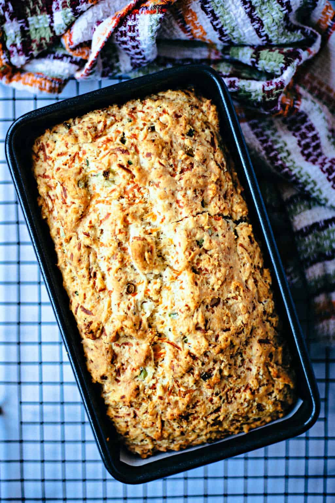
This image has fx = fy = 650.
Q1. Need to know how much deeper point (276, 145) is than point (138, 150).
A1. About 0.06 m.

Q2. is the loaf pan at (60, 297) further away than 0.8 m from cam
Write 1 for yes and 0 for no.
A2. 0

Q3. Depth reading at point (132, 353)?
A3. About 0.39 m.

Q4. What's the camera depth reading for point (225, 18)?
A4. About 0.43 m.

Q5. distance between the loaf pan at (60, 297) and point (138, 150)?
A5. About 0.10 m.

